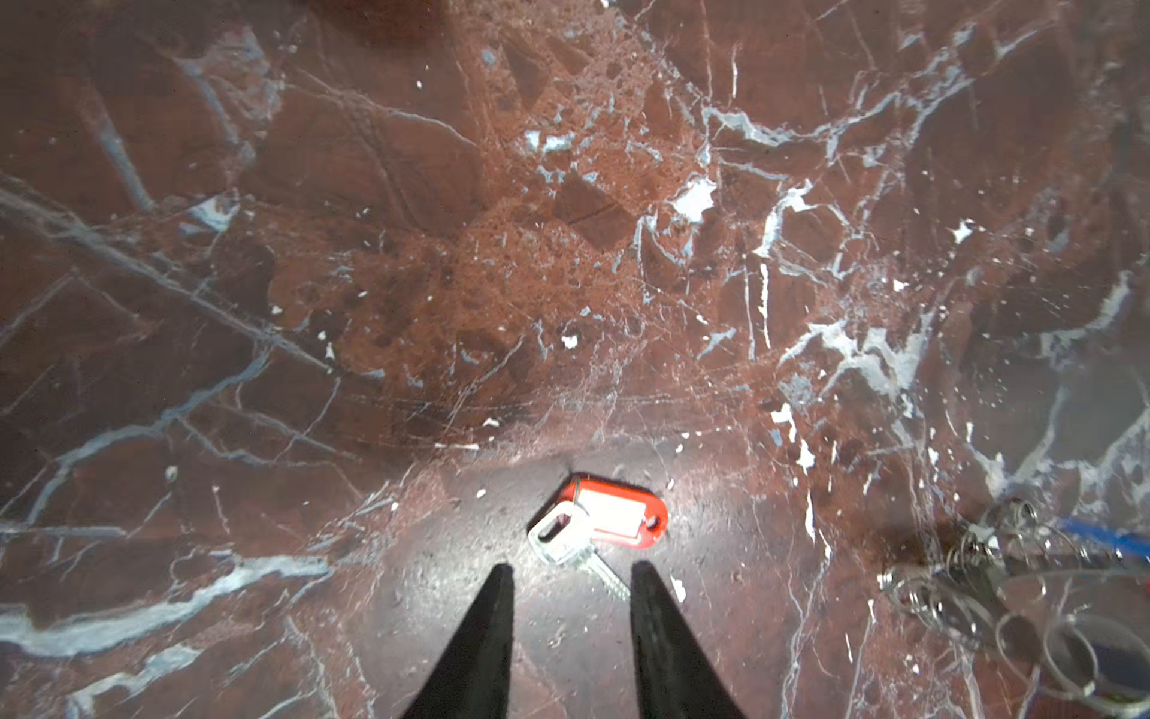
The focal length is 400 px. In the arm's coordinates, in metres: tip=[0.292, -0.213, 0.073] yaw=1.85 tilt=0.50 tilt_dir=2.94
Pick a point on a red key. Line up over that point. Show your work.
Red key: at (598, 520)
Where the gripper would land: (526, 491)
Error right in the image: about 0.030 m
Error up in the image: about -0.013 m
Image right, in the arm's axes = (cos(yaw), sin(yaw)) = (cos(1.85), sin(1.85)) = (-0.276, 0.961)
Image up, in the arm's axes = (-sin(yaw), cos(yaw)) = (-0.961, -0.276)
Move = error right * image right + error up * image up = 0.030 * (-0.276, 0.961) + (-0.013) * (-0.961, -0.276) = (0.004, 0.032) m
Goal = tip + move = (0.292, -0.213) + (0.004, 0.032) = (0.296, -0.181) m
Distance to move = sqrt(0.004^2 + 0.032^2) = 0.032 m
Lined up to begin with (within 0.02 m)? 0.032 >= 0.02, so no
